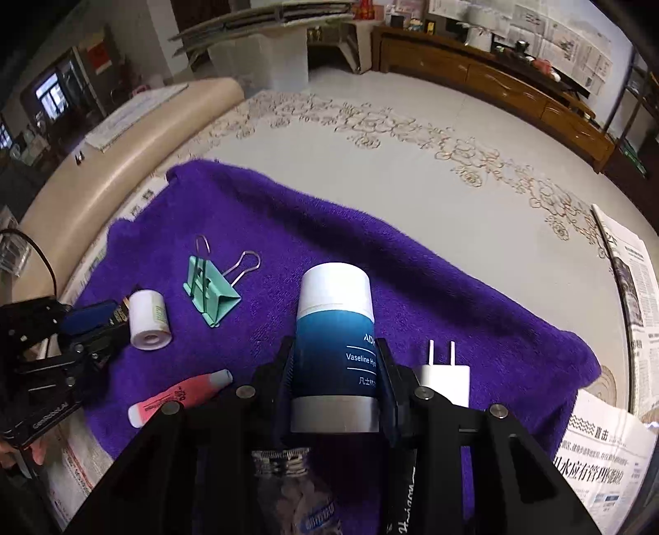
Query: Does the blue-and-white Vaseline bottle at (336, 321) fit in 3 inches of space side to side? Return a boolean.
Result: True
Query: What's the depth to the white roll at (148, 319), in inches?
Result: Around 4.9 inches.
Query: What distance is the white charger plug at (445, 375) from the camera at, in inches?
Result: Around 4.1 inches.
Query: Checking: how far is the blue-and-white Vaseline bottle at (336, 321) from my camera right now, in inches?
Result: Around 4.0 inches.
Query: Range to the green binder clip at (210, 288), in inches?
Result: Around 5.4 inches.
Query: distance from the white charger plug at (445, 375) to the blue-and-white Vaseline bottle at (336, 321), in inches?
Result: Around 2.3 inches.
